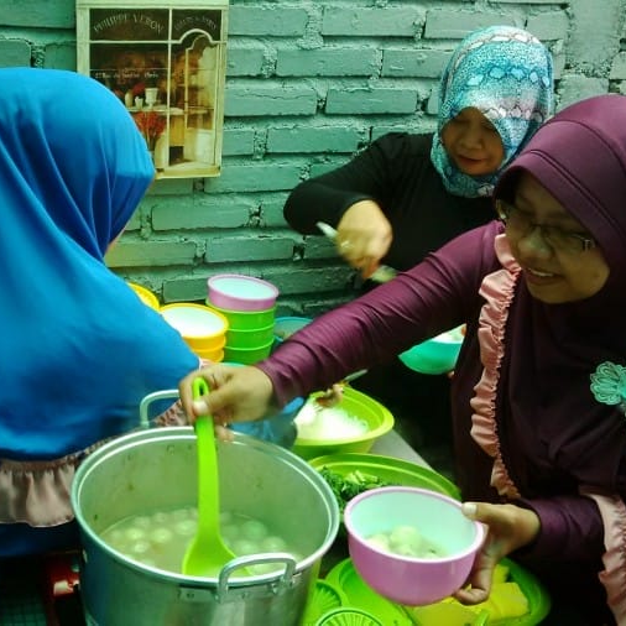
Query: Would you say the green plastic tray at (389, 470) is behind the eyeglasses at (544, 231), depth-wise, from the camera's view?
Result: Yes
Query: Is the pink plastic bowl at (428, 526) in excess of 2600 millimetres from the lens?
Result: No
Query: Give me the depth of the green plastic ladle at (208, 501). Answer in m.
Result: 1.161 metres
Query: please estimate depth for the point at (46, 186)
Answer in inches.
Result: 51.9 inches
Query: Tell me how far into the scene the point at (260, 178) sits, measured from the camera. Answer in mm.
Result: 2066 millimetres
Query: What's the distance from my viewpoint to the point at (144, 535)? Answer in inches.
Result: 50.8 inches
